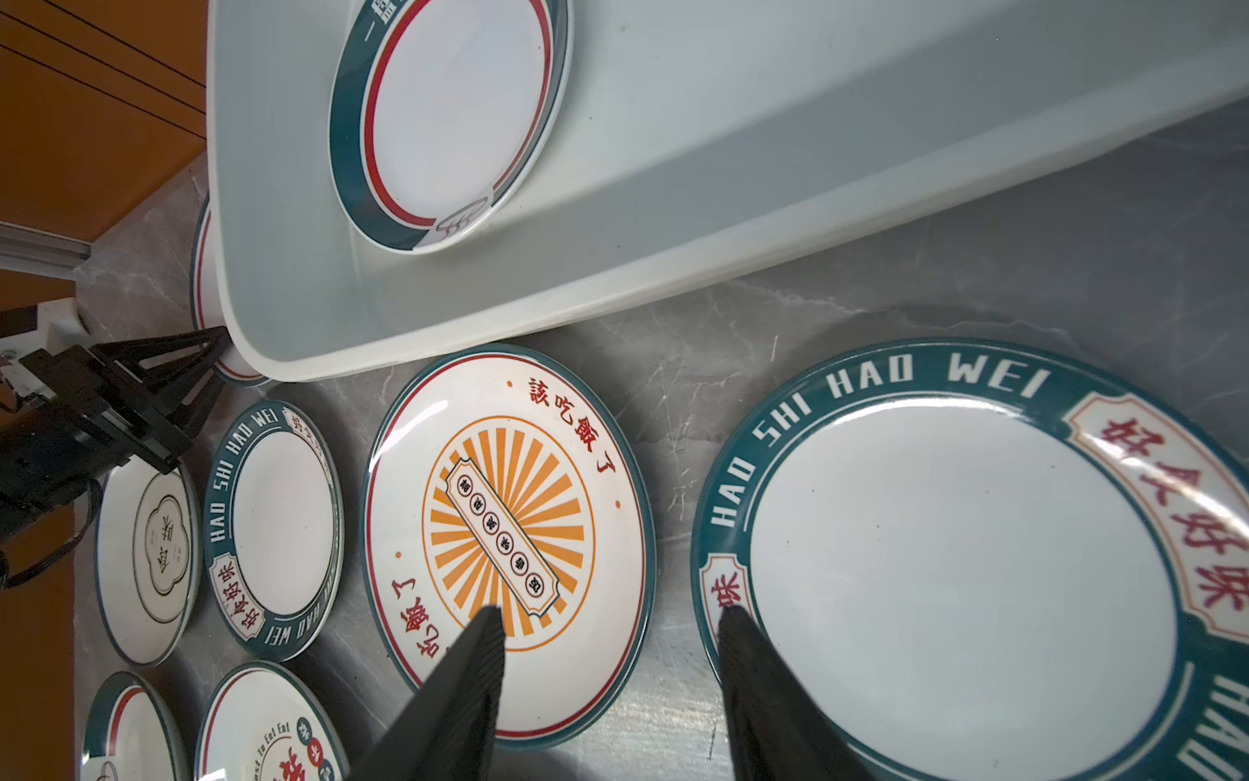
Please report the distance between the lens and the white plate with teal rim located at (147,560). 0.444 meters from the camera.
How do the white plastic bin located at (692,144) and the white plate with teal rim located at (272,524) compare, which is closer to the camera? The white plastic bin, I think.
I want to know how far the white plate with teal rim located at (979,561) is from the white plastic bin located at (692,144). roughly 0.208 meters
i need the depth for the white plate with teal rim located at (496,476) Maybe 0.261 meters.
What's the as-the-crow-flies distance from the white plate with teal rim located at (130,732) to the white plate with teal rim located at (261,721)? It's about 0.225 meters.
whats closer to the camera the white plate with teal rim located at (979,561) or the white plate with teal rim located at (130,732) The nearer one is the white plate with teal rim located at (979,561).
